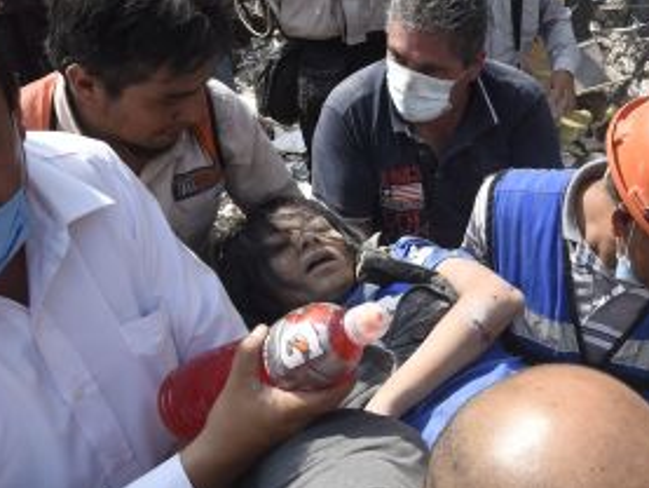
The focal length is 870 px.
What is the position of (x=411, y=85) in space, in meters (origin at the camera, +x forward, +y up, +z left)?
(2.62, 0.48, -0.26)

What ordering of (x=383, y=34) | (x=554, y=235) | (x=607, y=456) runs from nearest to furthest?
1. (x=607, y=456)
2. (x=554, y=235)
3. (x=383, y=34)

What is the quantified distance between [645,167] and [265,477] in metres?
0.98

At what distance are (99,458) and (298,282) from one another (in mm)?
749

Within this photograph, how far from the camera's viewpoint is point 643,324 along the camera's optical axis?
198 centimetres

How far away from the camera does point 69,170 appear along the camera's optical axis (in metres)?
1.58

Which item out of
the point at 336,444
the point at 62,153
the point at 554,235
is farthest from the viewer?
the point at 554,235

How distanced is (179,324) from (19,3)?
1649 mm

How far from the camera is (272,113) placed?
13.2ft

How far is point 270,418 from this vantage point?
132 cm

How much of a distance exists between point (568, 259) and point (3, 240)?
1.23 m

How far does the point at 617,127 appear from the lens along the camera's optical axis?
6.36 feet

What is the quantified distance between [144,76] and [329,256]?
60 cm

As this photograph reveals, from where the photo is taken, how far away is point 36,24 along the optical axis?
9.50ft

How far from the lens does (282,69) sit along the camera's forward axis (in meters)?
3.97

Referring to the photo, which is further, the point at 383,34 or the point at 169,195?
the point at 383,34

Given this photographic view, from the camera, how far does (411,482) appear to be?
52.7 inches

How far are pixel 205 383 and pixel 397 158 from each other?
144cm

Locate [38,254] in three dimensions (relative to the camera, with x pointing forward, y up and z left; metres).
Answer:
(1.47, -0.01, 0.43)

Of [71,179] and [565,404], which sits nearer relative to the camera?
[565,404]

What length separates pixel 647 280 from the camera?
1904 millimetres

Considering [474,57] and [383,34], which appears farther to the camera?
[383,34]

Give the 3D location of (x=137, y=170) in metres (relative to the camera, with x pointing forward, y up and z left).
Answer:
(2.26, 0.19, 0.44)
